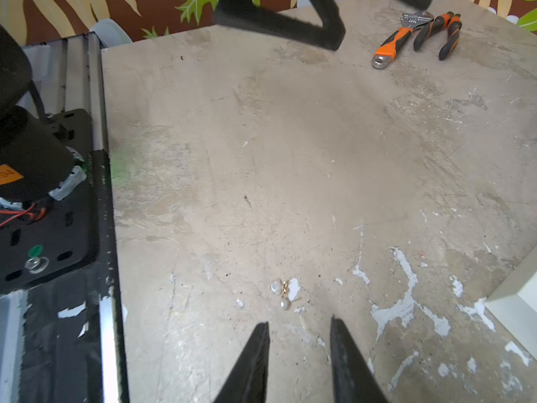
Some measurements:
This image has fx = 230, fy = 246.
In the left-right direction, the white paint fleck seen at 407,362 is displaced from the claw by 7.7 cm to the right.
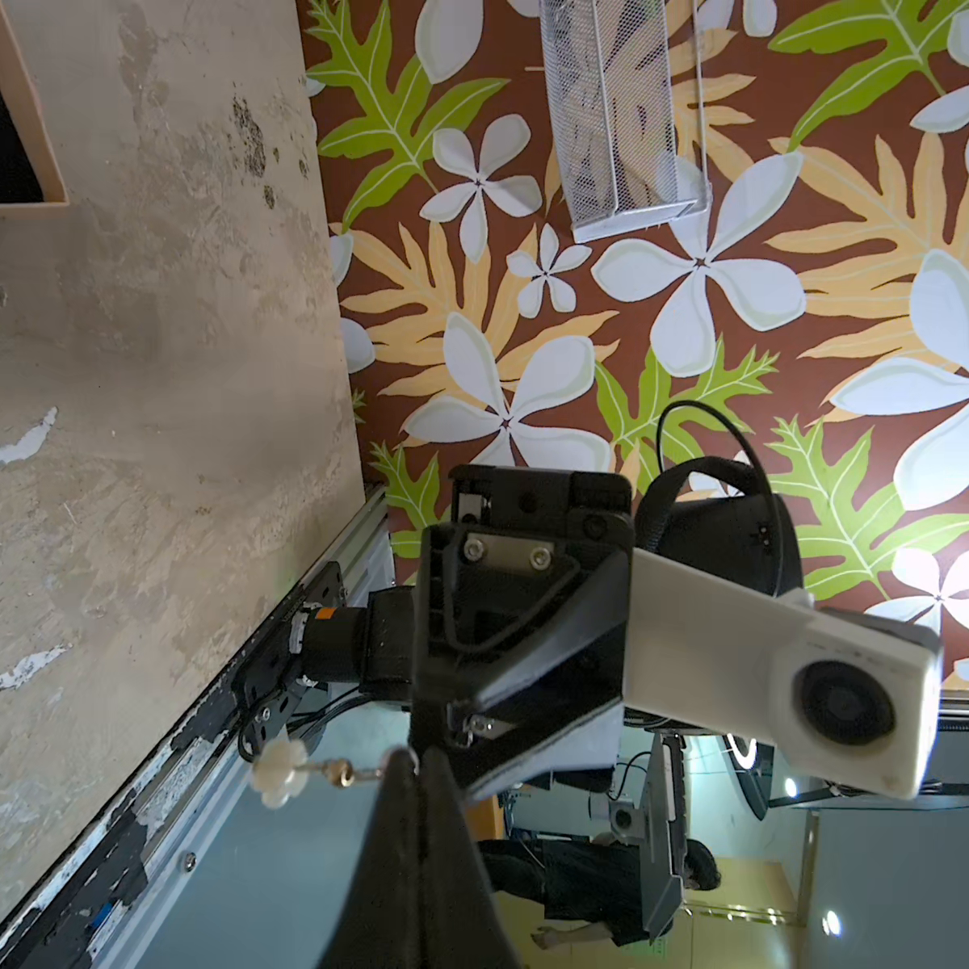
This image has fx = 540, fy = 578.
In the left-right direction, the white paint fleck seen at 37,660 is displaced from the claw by 18.6 cm to the left.
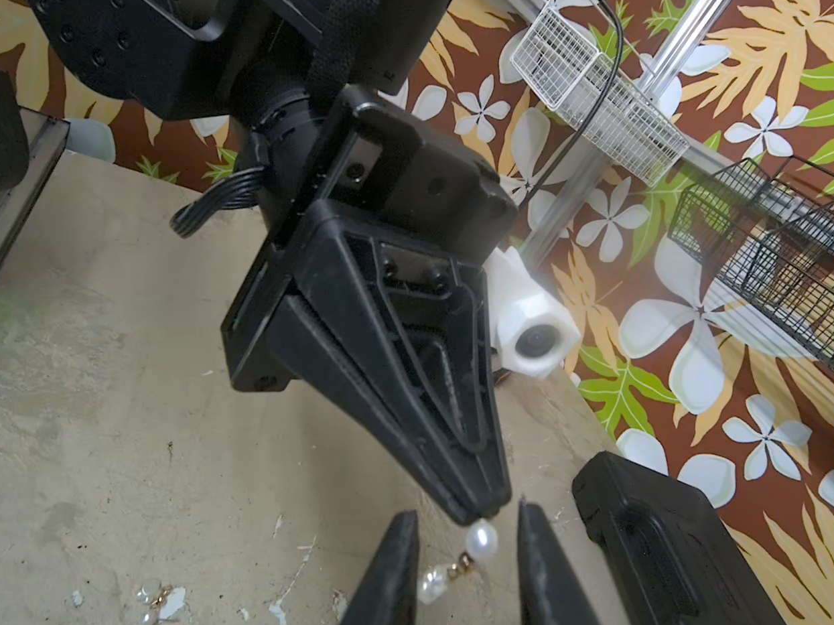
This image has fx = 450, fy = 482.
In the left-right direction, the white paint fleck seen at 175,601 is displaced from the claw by 16.1 cm to the left.
